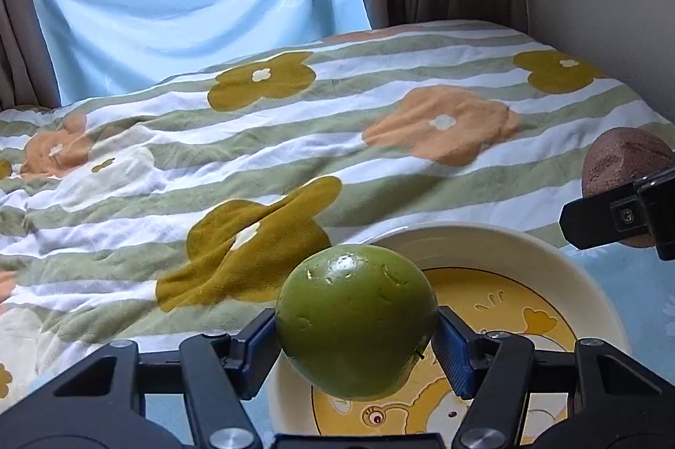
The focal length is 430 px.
The photo places the cream plate at a depth of 27.1 centimeters.
The camera is separated from the green apple by 11.6 centimeters.
The physical width of the green apple comes out to 4.7 centimeters.
